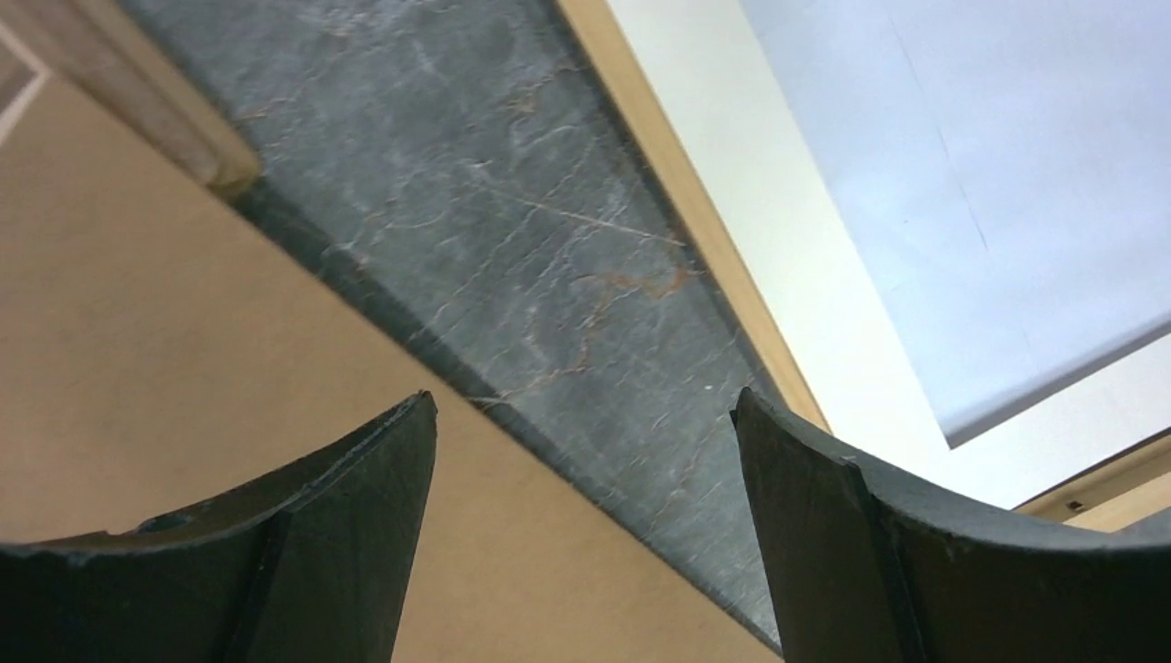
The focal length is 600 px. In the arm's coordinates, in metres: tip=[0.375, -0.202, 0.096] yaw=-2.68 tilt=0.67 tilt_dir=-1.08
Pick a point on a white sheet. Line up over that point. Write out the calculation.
White sheet: pixel (982, 109)
Where the gripper would land: (595, 335)
Error right in the image ≈ 0.137 m
Error up in the image ≈ 0.082 m
Image right, in the arm's axes = (cos(yaw), sin(yaw)) = (cos(-2.68), sin(-2.68)) = (-0.895, -0.445)
Image up, in the arm's axes = (-sin(yaw), cos(yaw)) = (0.445, -0.895)
Move = error right * image right + error up * image up = 0.137 * (-0.895, -0.445) + 0.082 * (0.445, -0.895) = (-0.086, -0.134) m
Target = tip + move = (0.375, -0.202) + (-0.086, -0.134) = (0.289, -0.336) m
Length of the move = sqrt((-0.086)^2 + (-0.134)^2) = 0.159 m
Lined up to begin with (within 0.02 m)? 0.159 >= 0.02, so no
